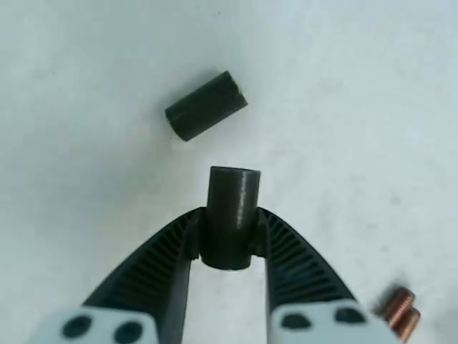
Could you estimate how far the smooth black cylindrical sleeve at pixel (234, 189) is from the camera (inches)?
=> The smooth black cylindrical sleeve at pixel (234, 189) sits about 4.6 in away.
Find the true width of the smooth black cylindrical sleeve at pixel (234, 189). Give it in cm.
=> Best guess: 1.9 cm.
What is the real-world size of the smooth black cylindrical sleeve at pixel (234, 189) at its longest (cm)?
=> That's around 3.8 cm.
